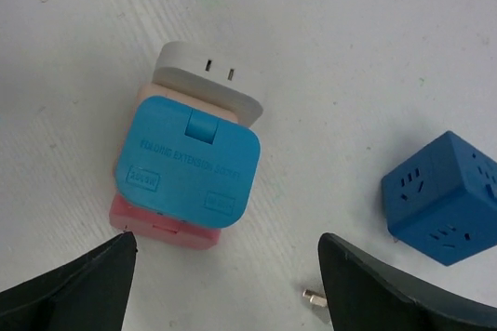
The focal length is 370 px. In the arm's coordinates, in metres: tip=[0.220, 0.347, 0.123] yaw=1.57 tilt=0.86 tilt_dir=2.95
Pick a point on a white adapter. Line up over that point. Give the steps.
White adapter: pixel (208, 72)
Where the gripper would land: (215, 232)
Offset right in the picture ≈ 0.000 m
Offset up in the picture ≈ 0.081 m
Picture right, in the arm's axes = (cos(yaw), sin(yaw)) = (cos(1.57), sin(1.57)) = (0.001, 1.000)
Picture up, in the arm's axes = (-sin(yaw), cos(yaw)) = (-1.000, 0.001)
Move = offset right × picture right + offset up × picture up = 0.000 × (0.001, 1.000) + 0.081 × (-1.000, 0.001) = (-0.081, 0.000) m
Target = tip + move = (0.220, 0.347) + (-0.081, 0.000) = (0.139, 0.347) m
Distance to move = √((-0.081)² + 0.000²) = 0.081 m
Lined up already (within 0.02 m)? 0.081 ≥ 0.02, so no
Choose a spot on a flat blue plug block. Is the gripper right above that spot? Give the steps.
Flat blue plug block: pixel (188, 170)
Where the gripper would land: (215, 232)
Offset right in the picture ≈ -0.013 m
Offset up in the picture ≈ 0.030 m
Picture right, in the arm's axes = (cos(yaw), sin(yaw)) = (cos(1.57), sin(1.57)) = (0.001, 1.000)
Picture up, in the arm's axes = (-sin(yaw), cos(yaw)) = (-1.000, 0.001)
Move = offset right × picture right + offset up × picture up = -0.013 × (0.001, 1.000) + 0.030 × (-1.000, 0.001) = (-0.030, -0.013) m
Target = tip + move = (0.220, 0.347) + (-0.030, -0.013) = (0.190, 0.334) m
Distance to move = √((-0.030)² + (-0.013)²) = 0.033 m
Lined up (within 0.02 m)? 0.033 ≥ 0.02, so no
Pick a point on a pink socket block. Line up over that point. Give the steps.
Pink socket block: pixel (162, 231)
Where the gripper would land: (215, 232)
Offset right in the picture ≈ -0.024 m
Offset up in the picture ≈ -0.006 m
Picture right, in the arm's axes = (cos(yaw), sin(yaw)) = (cos(1.57), sin(1.57)) = (0.001, 1.000)
Picture up, in the arm's axes = (-sin(yaw), cos(yaw)) = (-1.000, 0.001)
Move = offset right × picture right + offset up × picture up = -0.024 × (0.001, 1.000) + (-0.006) × (-1.000, 0.001) = (0.006, -0.024) m
Target = tip + move = (0.220, 0.347) + (0.006, -0.024) = (0.226, 0.323) m
Distance to move = √(0.006² + (-0.024)²) = 0.025 m
Lined up already (within 0.02 m)? 0.025 ≥ 0.02, so no
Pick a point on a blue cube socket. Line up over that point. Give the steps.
Blue cube socket: pixel (450, 197)
Where the gripper would land: (215, 232)
Offset right in the picture ≈ 0.143 m
Offset up in the picture ≈ 0.014 m
Picture right, in the arm's axes = (cos(yaw), sin(yaw)) = (cos(1.57), sin(1.57)) = (0.001, 1.000)
Picture up, in the arm's axes = (-sin(yaw), cos(yaw)) = (-1.000, 0.001)
Move = offset right × picture right + offset up × picture up = 0.143 × (0.001, 1.000) + 0.014 × (-1.000, 0.001) = (-0.014, 0.143) m
Target = tip + move = (0.220, 0.347) + (-0.014, 0.143) = (0.206, 0.490) m
Distance to move = √((-0.014)² + 0.143²) = 0.144 m
Lined up already (within 0.02 m)? 0.144 ≥ 0.02, so no
